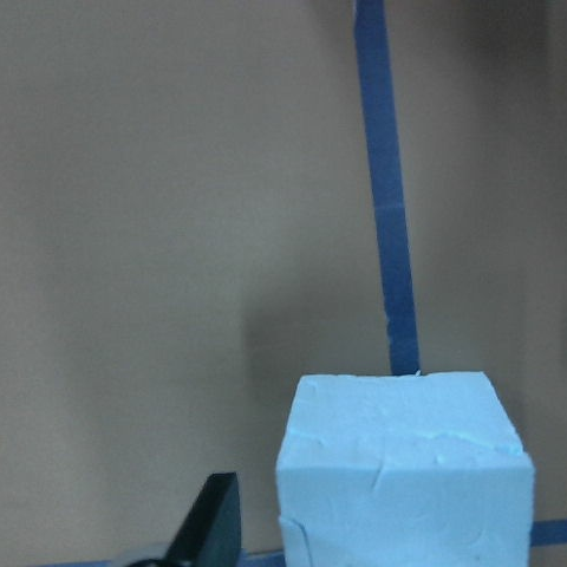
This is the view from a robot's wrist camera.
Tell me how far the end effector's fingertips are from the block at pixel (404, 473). 3.6cm
